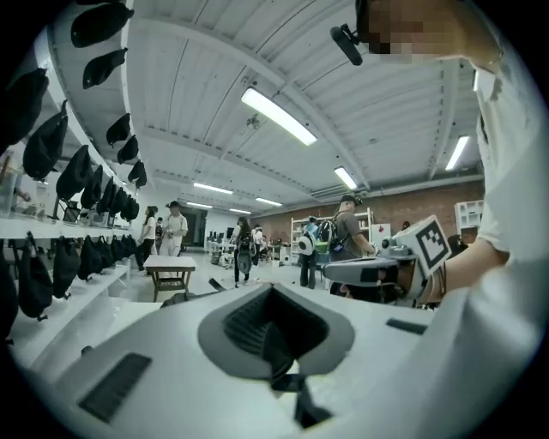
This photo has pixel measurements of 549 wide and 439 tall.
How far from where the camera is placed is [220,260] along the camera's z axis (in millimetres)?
4086

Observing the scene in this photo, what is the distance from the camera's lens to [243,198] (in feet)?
15.422

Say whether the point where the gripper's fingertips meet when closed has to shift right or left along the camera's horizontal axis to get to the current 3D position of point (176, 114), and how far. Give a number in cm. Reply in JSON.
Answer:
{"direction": "left", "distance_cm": 159.6}

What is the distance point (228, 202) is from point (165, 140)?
3.310 m

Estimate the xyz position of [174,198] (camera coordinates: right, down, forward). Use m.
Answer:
(-3.618, -0.740, 4.027)

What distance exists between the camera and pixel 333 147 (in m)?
2.007

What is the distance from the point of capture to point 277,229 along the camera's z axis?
5.282m

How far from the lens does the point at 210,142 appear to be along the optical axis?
2.266 metres

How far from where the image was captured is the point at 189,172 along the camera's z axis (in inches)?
134.02

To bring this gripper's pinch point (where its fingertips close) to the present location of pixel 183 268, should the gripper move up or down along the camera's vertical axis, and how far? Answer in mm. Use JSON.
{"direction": "down", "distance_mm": 580}

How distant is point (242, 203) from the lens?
16.058ft

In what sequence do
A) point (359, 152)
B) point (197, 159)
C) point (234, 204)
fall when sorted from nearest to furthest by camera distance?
point (359, 152) < point (197, 159) < point (234, 204)

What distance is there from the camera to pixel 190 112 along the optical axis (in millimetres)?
1496

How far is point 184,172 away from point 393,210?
650.8 centimetres

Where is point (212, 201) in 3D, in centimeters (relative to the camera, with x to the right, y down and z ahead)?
(-244.2, -70.4, 484.4)

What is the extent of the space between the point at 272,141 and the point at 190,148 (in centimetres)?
161.8

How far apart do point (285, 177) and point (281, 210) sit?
1.652 meters

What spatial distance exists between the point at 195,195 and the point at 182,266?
4045 mm

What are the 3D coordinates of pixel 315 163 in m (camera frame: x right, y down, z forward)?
(1.021, -1.364, 2.954)

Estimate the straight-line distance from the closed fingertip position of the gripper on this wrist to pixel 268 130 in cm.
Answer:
250.2

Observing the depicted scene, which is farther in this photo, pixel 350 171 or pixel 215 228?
pixel 215 228

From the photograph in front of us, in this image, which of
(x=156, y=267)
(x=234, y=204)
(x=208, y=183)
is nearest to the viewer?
(x=156, y=267)

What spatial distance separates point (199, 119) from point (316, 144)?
219.6 cm

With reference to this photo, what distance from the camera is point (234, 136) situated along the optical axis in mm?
1824

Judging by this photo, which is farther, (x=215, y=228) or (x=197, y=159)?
(x=215, y=228)

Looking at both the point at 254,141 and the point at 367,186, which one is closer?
the point at 254,141

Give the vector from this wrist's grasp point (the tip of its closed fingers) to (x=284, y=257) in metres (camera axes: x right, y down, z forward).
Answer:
(0.397, 1.427, 4.658)
